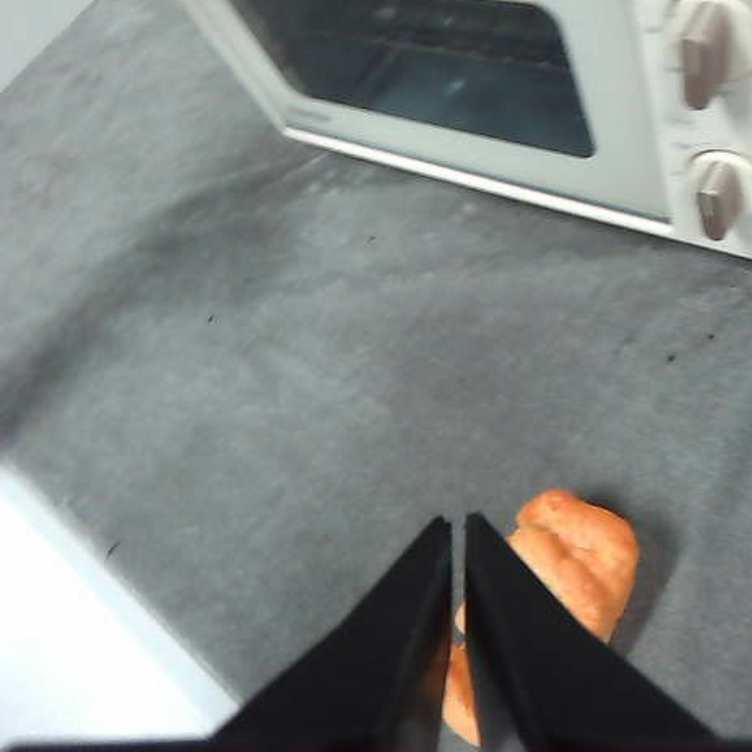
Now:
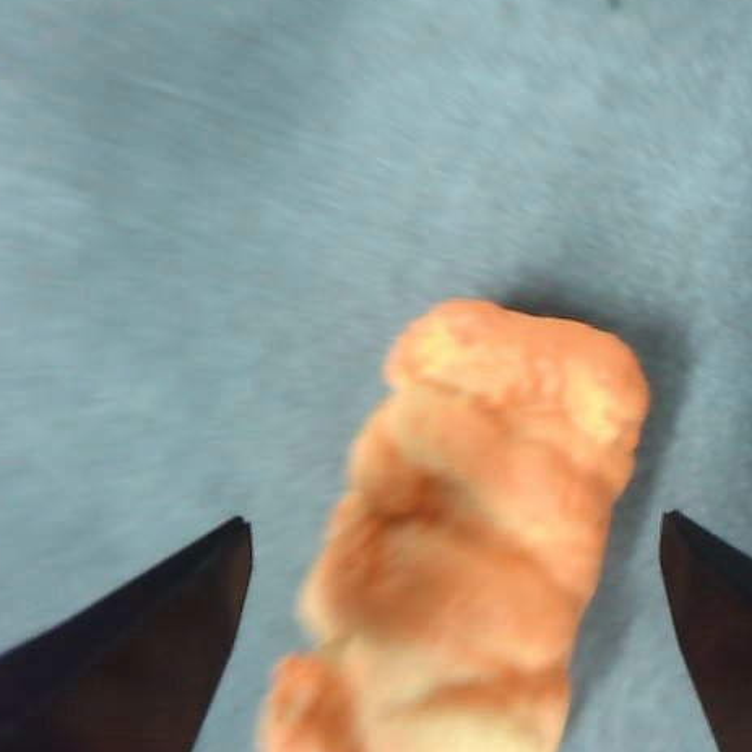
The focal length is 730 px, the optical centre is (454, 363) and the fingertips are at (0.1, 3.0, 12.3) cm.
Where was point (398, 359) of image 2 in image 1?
[523, 513]
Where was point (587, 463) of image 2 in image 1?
[597, 575]
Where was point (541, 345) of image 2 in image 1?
[588, 516]
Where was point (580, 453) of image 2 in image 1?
[595, 569]
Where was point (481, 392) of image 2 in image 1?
[556, 533]
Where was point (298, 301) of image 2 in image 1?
[481, 479]
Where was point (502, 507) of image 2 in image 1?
[554, 584]
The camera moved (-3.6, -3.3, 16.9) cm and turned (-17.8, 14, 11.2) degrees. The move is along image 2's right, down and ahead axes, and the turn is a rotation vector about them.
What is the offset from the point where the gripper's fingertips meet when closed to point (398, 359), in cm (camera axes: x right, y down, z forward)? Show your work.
Match in image 1: (523, 513)
Lens distortion: small
Without the rotation = (523, 513) rotated by (17.8, -14, -11.2) degrees = (349, 286)
Shift in y = 286 - 359 = -73 px
Pixels from centre = 286 - 363 = -77 px
Depth = (focal length · move down - pixels from centre · move ahead) / shift = (730 · (-3.3) - (-77) · 16.9) / (-73) = (-2409 - (-1301.3)) / (-73) = -1107.7 / (-73) = 15.2 cm
Right of the camera = (x - centre x) · depth / focal length = (398 - 454) · 15.2 / 730 = -1.2 cm
Down from the camera = (y - centre y) · depth / focal length = (359 - 363) · 15.2 / 730 = -0.1 cm
Offset = (right, down, depth) - fingertips = (-1.2, -0.1, 15.2) - (0.1, 3.0, 12.3) = (-1.3, -3.1, 2.9) cm
If I closed now, would that point be between the fingertips? no
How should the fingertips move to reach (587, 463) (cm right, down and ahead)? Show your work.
Match in image 1: (597, 575)
Lens distortion: small
Without the rotation = (597, 575) rotated by (17.8, -14, -11.2) degrees = (429, 328)
Shift in x = 429 - 587 = -158 px
Pixels from centre = 429 - 454 = -25 px
Depth = (focal length · move right - pixels from centre · move ahead) / shift = (730 · (-3.6) - (-25) · 16.9) / (-158) = (-2628 - (-422.5)) / (-158) = -2205.5 / (-158) = 14.0 cm
Right of the camera = (x - centre x) · depth / focal length = (587 - 454) · 14.0 / 730 = 2.6 cm
Down from the camera = (y - centre y) · depth / focal length = (463 - 363) · 14.0 / 730 = 1.9 cm
Offset = (right, down, depth) - fingertips = (2.6, 1.9, 14.0) - (0.1, 3.0, 12.3) = (2.5, -1.1, 1.7) cm
If I closed now, would that point be between the fingertips? no
